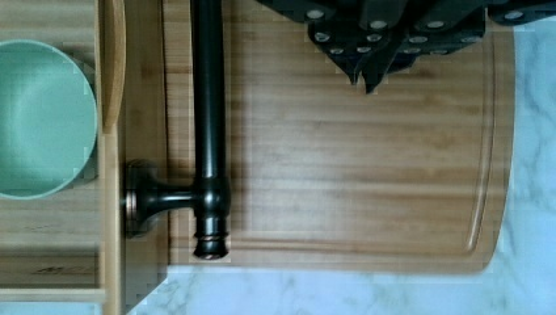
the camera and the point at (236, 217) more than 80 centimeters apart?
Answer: No.
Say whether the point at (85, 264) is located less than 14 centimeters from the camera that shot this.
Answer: No.
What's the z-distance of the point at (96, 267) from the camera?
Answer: Roughly 30.1 centimeters from the viewpoint.
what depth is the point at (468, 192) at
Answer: Around 33.7 centimeters.
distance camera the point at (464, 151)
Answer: 33.6 centimeters, roughly.
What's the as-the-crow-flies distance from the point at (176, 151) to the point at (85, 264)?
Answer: Best guess: 11.0 centimeters.
